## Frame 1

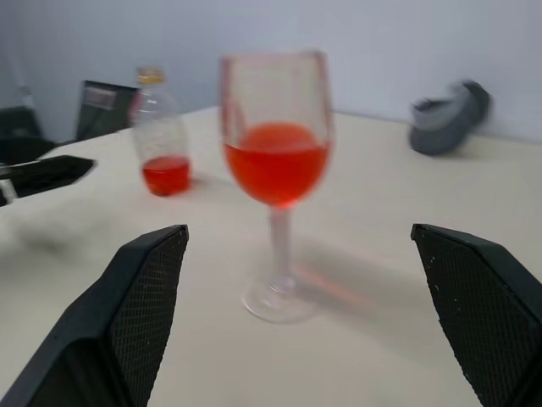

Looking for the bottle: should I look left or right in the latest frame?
left
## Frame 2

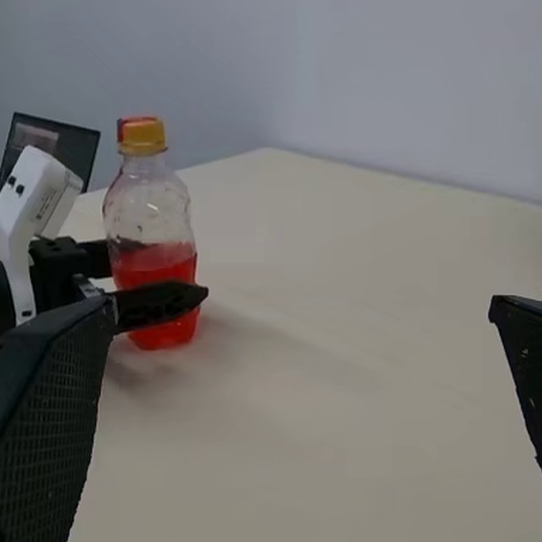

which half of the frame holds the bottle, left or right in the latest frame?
left
